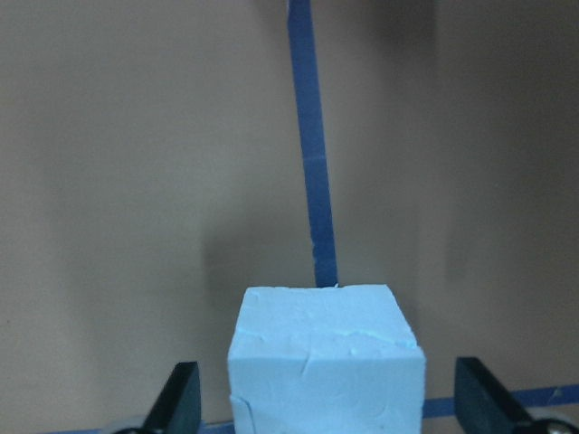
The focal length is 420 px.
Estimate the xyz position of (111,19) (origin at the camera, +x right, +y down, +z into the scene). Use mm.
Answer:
(-71, -78, 165)

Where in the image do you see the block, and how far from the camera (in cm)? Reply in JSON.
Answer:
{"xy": [326, 362], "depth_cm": 12.8}

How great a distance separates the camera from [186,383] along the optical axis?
13.1 centimetres

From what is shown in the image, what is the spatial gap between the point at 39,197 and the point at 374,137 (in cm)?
14.4

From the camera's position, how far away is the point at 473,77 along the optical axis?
0.550 ft

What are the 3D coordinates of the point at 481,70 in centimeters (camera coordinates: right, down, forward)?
(7.6, -5.9, 16.7)

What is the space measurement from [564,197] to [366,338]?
110 mm

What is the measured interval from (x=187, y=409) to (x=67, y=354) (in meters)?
0.095

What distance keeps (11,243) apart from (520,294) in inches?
8.89

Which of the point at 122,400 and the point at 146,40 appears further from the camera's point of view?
the point at 122,400

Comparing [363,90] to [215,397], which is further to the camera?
[215,397]

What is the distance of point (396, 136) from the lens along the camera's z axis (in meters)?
0.173

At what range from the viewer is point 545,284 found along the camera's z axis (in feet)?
0.606

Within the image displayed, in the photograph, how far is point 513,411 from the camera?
11.1 cm

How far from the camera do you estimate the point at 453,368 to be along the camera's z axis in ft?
0.634

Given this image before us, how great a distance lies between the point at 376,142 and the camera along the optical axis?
0.568 feet

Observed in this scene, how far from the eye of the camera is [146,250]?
0.184 metres
